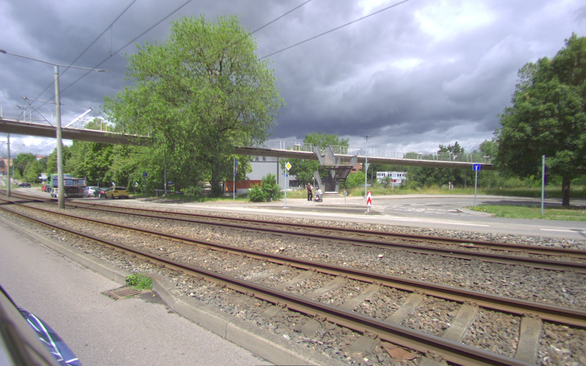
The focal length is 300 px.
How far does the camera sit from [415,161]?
127 ft

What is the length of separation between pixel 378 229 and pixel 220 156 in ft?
79.1

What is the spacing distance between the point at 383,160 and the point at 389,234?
107ft

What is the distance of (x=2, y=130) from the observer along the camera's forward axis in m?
27.5

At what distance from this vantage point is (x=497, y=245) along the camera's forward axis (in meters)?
6.64

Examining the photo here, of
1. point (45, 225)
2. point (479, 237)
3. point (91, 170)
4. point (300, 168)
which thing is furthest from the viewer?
point (300, 168)

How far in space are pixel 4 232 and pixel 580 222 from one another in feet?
71.3

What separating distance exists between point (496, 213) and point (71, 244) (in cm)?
2100

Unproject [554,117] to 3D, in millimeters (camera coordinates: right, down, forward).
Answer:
(18289, -4280, 20916)

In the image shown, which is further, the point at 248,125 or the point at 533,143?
the point at 248,125

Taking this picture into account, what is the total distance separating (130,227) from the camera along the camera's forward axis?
11.9m

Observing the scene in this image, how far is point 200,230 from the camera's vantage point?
10.2 m

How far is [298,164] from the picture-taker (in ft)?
209

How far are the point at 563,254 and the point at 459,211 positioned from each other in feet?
47.6

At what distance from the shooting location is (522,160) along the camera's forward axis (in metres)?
23.3

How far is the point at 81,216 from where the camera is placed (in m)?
16.7

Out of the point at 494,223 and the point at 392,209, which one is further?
the point at 392,209

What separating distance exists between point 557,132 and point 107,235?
2451 cm

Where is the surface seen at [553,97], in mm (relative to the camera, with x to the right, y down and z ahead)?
(16292, -5063, 18690)

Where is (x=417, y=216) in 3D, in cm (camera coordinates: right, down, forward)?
(628, 164, 1481)

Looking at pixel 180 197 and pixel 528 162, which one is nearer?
pixel 528 162

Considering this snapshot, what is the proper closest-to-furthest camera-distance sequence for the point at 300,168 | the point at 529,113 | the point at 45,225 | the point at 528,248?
the point at 528,248
the point at 45,225
the point at 529,113
the point at 300,168

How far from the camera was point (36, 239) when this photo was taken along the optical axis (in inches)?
337
